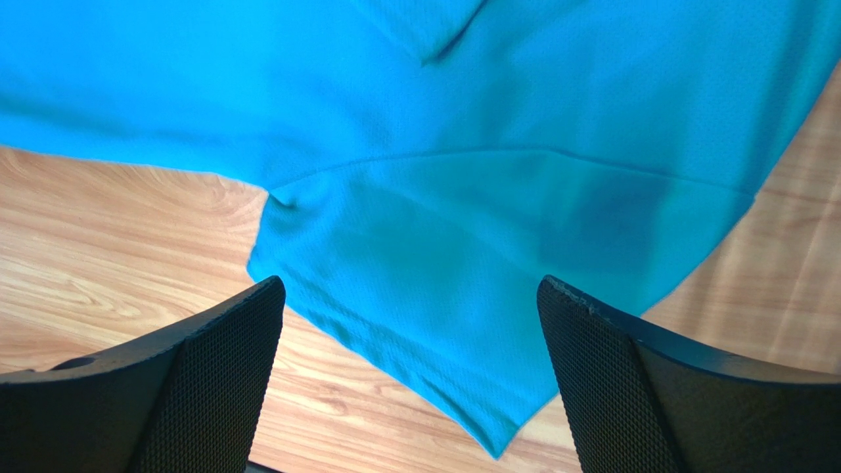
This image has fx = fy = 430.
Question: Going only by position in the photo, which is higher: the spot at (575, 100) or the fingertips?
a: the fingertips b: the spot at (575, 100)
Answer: b

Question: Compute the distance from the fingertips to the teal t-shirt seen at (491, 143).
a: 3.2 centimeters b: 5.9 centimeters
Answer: b

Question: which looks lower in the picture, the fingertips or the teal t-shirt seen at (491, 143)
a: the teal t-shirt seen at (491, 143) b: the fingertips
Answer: b

